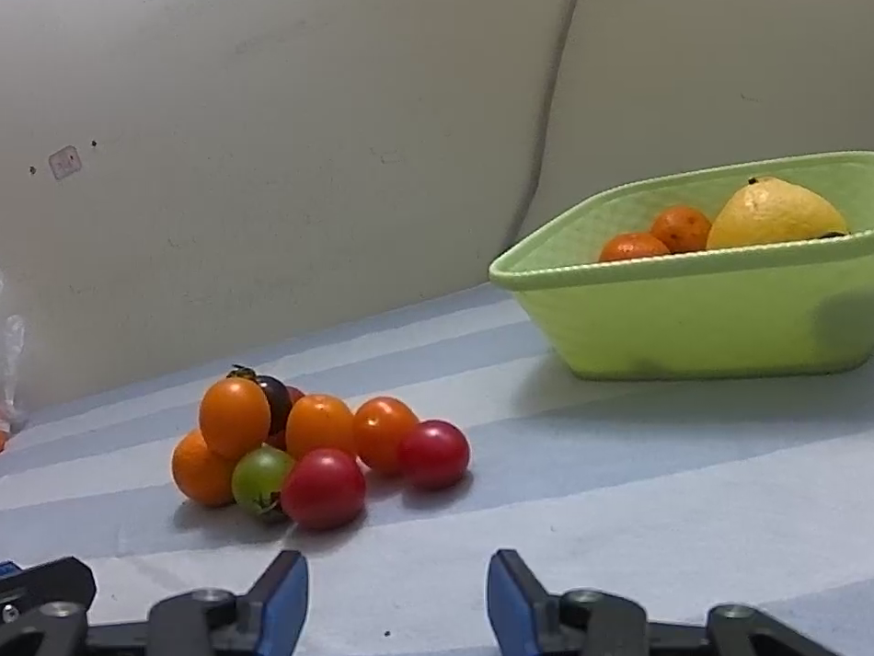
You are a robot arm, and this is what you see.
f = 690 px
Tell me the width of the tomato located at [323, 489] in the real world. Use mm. 31 mm
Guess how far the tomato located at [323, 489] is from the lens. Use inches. 9.4 in
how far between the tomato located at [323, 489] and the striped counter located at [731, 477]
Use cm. 13.6 cm
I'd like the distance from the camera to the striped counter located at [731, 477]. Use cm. 18.9 cm
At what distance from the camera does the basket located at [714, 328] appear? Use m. 0.223 m
